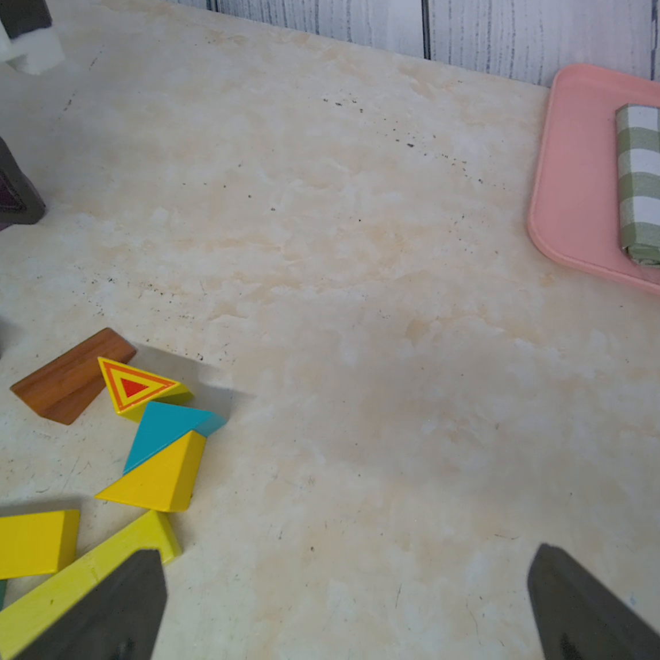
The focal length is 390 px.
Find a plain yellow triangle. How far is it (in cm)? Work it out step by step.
Location: (157, 486)
Endpoints: (146, 461), (179, 511)
Size in pixels = sqrt((179 - 146)^2 + (511 - 461)^2) = 60 px
Real size ≈ 3.2 cm
Depth = focal length * real size / size in pixels = 390 * 3.2 / 60 = 20.8 cm
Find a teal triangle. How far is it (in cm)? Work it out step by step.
Location: (169, 421)
Endpoints: (153, 401), (172, 443)
Size in pixels = sqrt((172 - 153)^2 + (443 - 401)^2) = 46 px
Real size ≈ 2.6 cm
Depth = focal length * real size / size in pixels = 390 * 2.6 / 46 = 22.0 cm
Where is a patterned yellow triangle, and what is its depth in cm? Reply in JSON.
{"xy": [134, 385], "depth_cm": 22.9}
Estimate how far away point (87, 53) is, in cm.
36.7
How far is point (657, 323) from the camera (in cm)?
28.8
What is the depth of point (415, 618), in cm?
21.6
